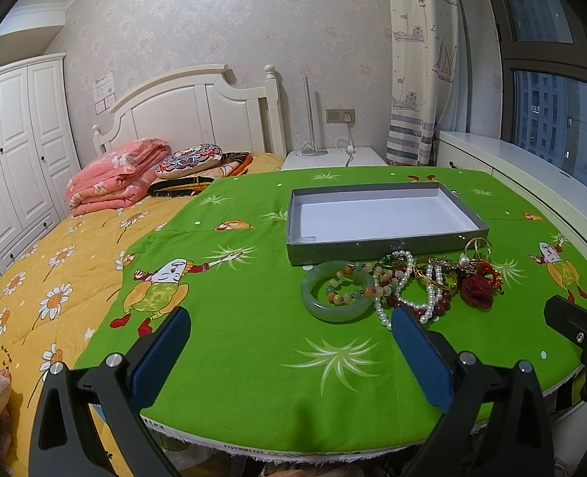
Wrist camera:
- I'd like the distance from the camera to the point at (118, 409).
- Approximately 41 millimeters.
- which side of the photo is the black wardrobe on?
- The wardrobe is on the left side, but it's white, not black.
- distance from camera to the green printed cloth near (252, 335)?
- Approximately 223 millimeters.
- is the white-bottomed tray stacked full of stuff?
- No, the tray is empty.
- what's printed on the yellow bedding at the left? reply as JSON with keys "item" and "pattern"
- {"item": "yellow bedding", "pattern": "white daisies"}
